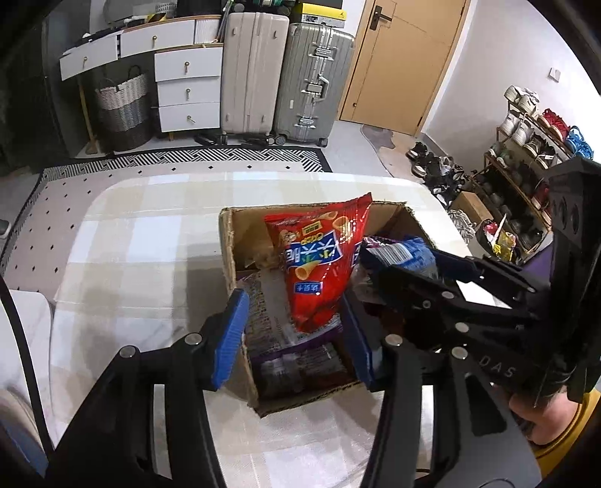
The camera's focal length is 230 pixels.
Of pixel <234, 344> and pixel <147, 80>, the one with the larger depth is pixel <147, 80>.
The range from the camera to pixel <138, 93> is 105 cm.
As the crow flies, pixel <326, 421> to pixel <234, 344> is 19 cm.
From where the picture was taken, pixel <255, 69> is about 113 cm away.
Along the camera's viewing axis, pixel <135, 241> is 27 cm out.
